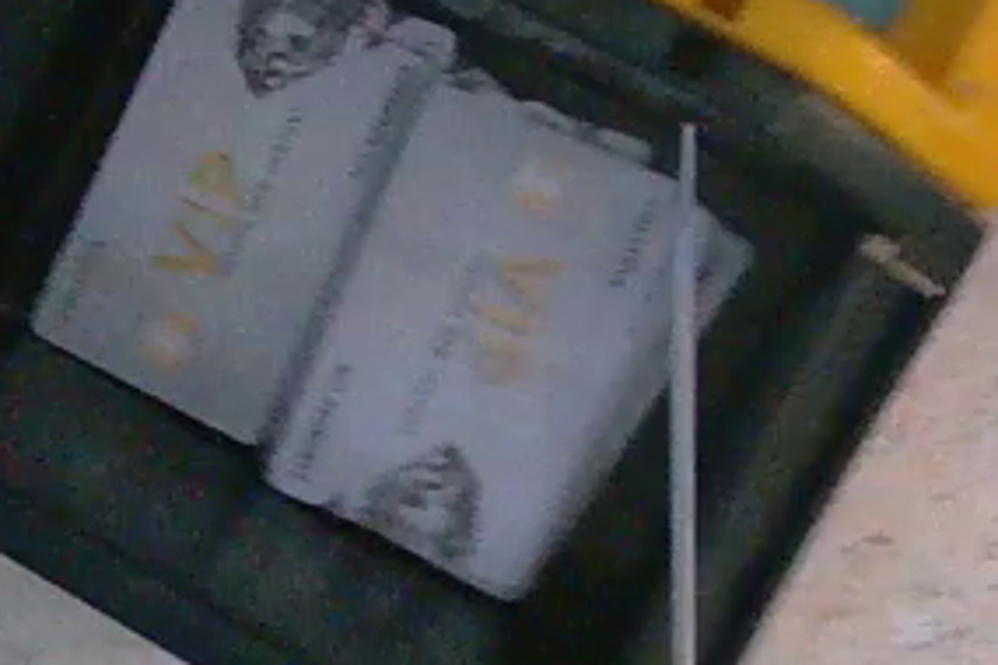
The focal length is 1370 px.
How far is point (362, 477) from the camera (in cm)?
26.8
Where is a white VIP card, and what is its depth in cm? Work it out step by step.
Location: (281, 89)
Edges: (124, 120), (352, 236)
Size in pixels = √((352 - 124)² + (236 - 120)²) = 256 px
Actual size ≈ 5.2 cm
Distance from the camera = focal length × actual size / size in pixels = 1370 × 5.2 / 256 = 27.8 cm
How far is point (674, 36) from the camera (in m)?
0.195
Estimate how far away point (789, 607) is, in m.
0.277
